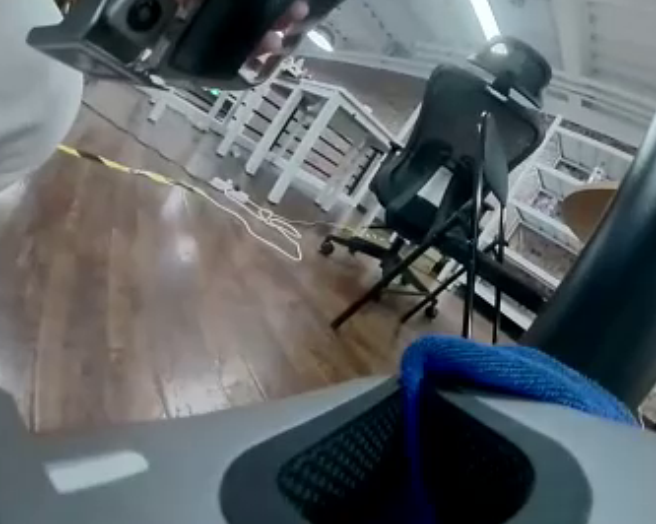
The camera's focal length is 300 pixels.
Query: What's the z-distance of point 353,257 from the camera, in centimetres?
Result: Somewhere near 153.2 cm.
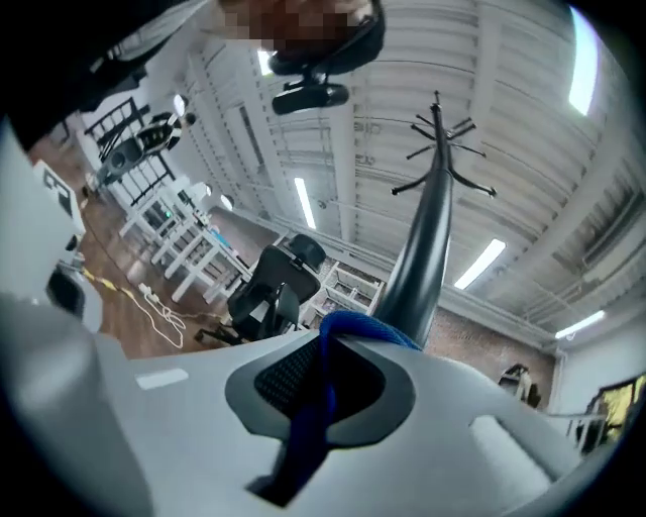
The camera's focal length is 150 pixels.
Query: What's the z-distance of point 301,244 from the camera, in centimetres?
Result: Somewhere near 110.5 cm.
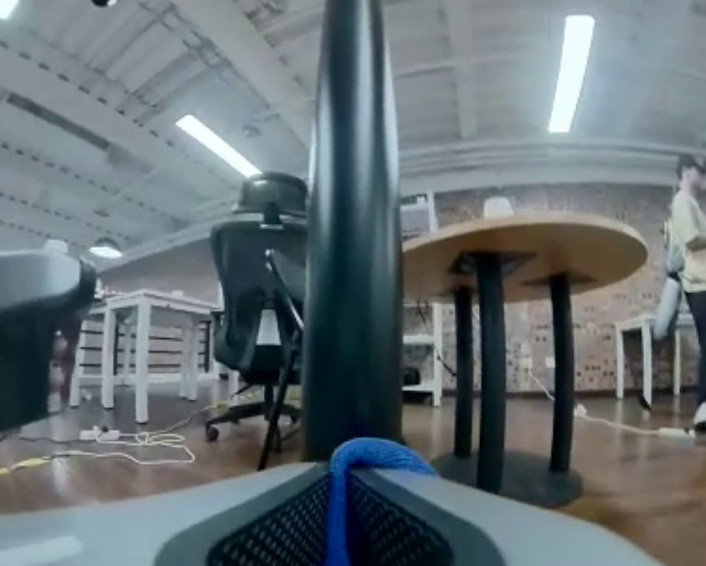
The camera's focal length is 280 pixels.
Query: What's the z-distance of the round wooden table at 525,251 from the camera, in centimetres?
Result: Somewhere near 74.1 cm.
